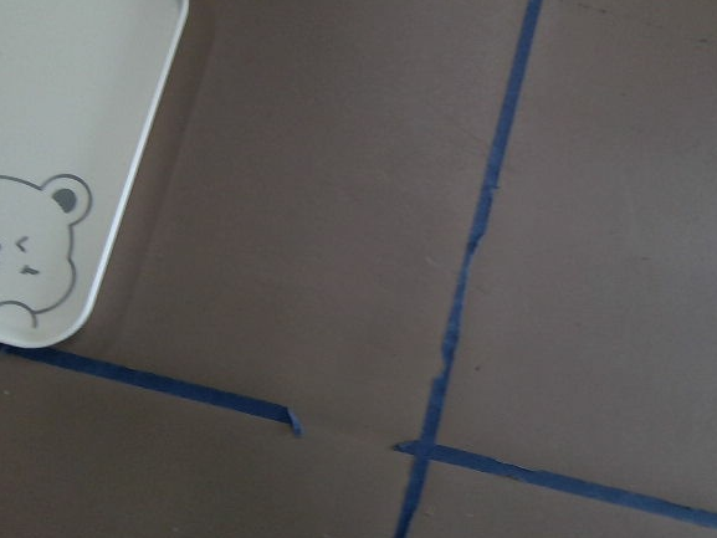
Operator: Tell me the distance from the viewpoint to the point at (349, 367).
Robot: 35.4 centimeters
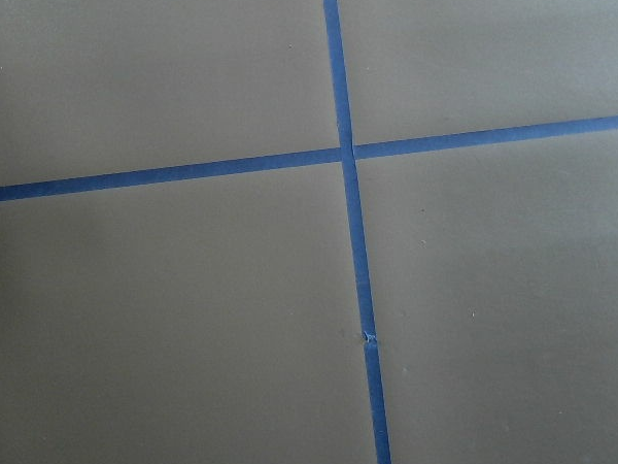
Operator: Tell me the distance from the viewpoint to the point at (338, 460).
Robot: 35.3 centimeters
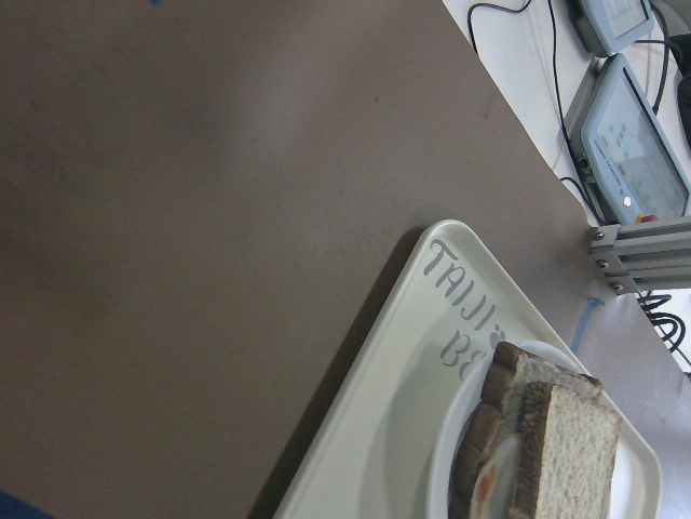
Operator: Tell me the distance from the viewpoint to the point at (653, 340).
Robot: 50.0 centimeters
